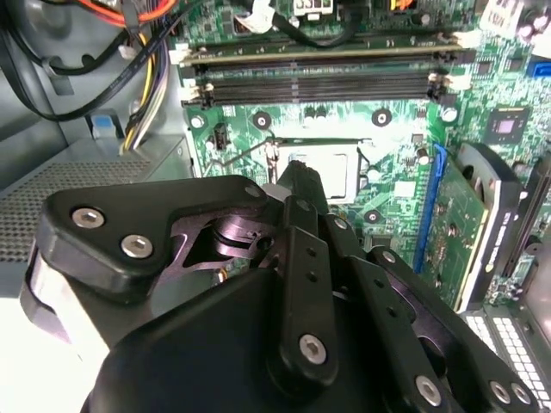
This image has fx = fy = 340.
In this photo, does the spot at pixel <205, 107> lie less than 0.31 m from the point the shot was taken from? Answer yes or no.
Yes.
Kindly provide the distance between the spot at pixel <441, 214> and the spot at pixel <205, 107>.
Looks like 159 mm.
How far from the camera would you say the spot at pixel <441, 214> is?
Depth: 210 mm.
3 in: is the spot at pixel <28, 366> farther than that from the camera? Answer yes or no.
Yes.
